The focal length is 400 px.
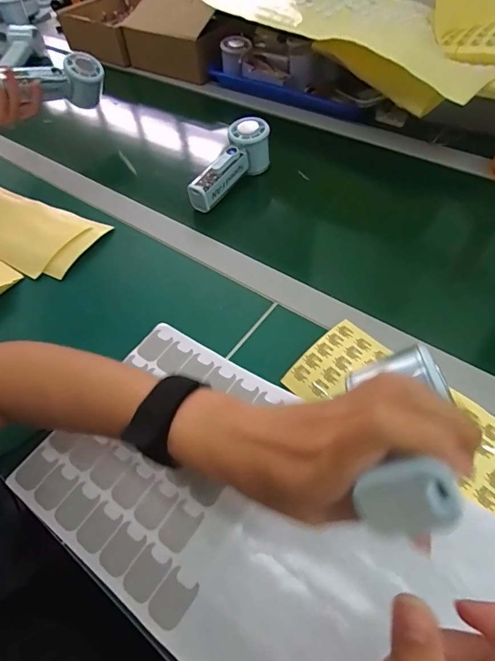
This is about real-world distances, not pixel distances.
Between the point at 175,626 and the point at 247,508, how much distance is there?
8.6 centimetres

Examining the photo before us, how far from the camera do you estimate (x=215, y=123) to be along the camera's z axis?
0.737m

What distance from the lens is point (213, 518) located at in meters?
0.302

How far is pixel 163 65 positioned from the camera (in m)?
0.779

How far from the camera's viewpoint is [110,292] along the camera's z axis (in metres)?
0.488

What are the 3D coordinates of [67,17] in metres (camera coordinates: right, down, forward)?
(-0.377, -0.654, 0.839)

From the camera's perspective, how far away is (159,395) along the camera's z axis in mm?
260

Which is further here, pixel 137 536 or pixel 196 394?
pixel 137 536

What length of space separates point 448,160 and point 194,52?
1.600ft

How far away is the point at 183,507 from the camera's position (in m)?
0.310

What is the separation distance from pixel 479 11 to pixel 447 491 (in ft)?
2.591

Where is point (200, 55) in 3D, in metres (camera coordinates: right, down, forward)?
(-0.086, -0.502, 0.732)

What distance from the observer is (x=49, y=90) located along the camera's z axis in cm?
60.6

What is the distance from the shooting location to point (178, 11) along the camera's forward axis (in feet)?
2.475

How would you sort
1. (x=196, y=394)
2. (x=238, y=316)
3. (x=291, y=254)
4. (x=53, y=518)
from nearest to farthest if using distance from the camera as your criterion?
(x=196, y=394)
(x=53, y=518)
(x=238, y=316)
(x=291, y=254)

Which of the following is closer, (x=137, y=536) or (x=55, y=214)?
(x=137, y=536)

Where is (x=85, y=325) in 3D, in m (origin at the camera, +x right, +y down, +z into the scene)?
(-0.189, -0.006, 0.467)

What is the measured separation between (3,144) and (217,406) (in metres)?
0.674

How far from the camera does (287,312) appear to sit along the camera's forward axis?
17.03 inches

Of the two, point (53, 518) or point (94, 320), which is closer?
point (53, 518)

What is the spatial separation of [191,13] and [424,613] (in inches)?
37.60

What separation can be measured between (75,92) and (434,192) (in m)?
0.587

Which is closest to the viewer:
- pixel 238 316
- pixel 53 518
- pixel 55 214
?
pixel 53 518
